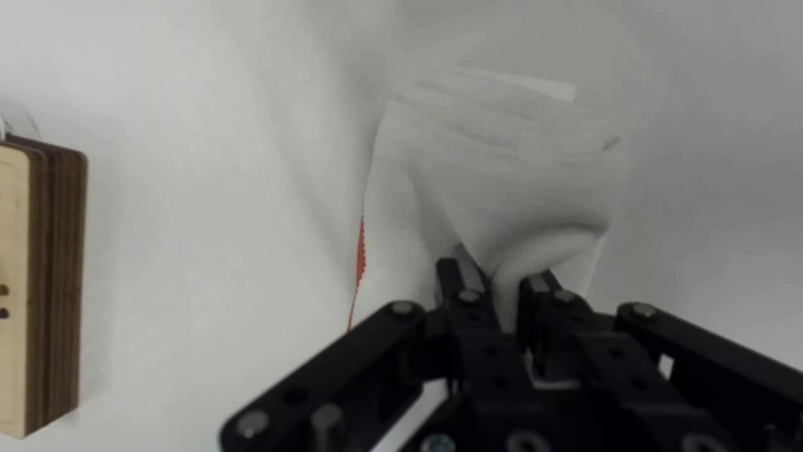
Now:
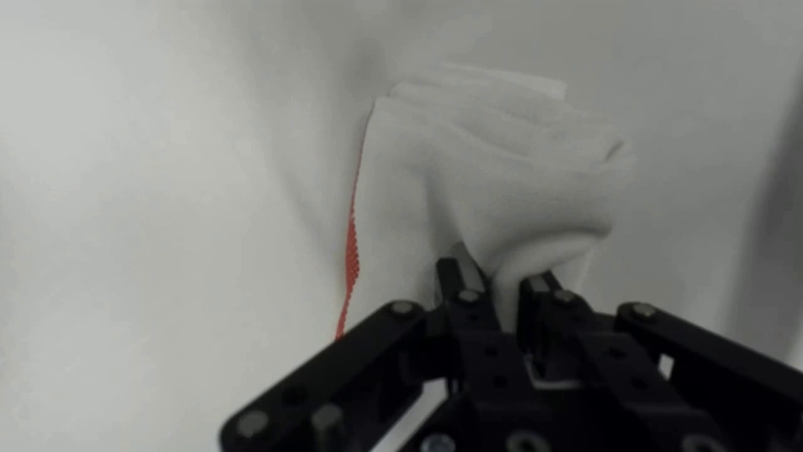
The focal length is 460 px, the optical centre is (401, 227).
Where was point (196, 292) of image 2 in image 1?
[321, 288]
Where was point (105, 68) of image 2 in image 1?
[239, 61]
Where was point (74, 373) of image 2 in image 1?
[189, 364]
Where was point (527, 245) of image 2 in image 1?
moved
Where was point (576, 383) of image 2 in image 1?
on the gripper
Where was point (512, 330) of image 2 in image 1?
on the gripper
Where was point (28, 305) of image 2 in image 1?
[146, 296]
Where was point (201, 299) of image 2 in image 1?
[326, 295]
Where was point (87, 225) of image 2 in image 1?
[212, 218]
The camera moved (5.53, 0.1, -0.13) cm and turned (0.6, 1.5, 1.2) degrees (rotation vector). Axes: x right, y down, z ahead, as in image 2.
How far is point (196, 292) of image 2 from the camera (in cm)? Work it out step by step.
Match in image 1: (321, 288)
Lens distortion: small
Without the rotation = (321, 288) rotated by (-0.6, -1.5, -1.2) degrees = (310, 295)
Shift in x = 310 - 196 = 114 px
Pixels from centre = 310 - 401 = -91 px
Depth = (focal length × move right - pixels from centre × move ahead) / shift = (460 × 5.53 - (-91) × (-0.13)) / 114 = (2543.8 - 11.83) / 114 = 2531.97 / 114 = 22.2 cm
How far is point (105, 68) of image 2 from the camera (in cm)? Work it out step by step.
Match in image 1: (239, 61)
Lens distortion: small
Without the rotation = (239, 61) rotated by (-0.6, -1.5, -1.2) degrees = (223, 68)
Shift in x = 223 - 105 = 118 px
Pixels from centre = 223 - 401 = -178 px
Depth = (focal length × move right - pixels from centre × move ahead) / shift = (460 × 5.53 - (-178) × (-0.13)) / 118 = (2543.8 - 23.14) / 118 = 2520.66 / 118 = 21.4 cm
